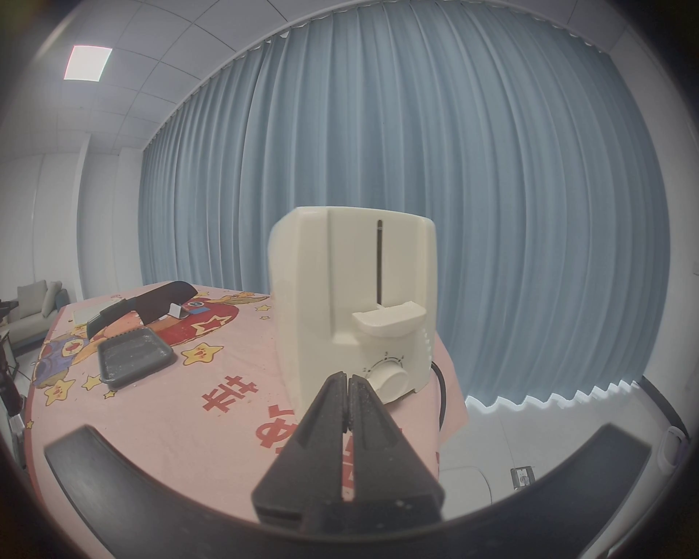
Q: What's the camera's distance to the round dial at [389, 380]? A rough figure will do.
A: I'd say 5 inches.
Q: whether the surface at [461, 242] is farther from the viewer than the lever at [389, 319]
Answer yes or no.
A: yes
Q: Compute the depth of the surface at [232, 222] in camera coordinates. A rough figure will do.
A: The surface at [232, 222] sits about 44 inches away.
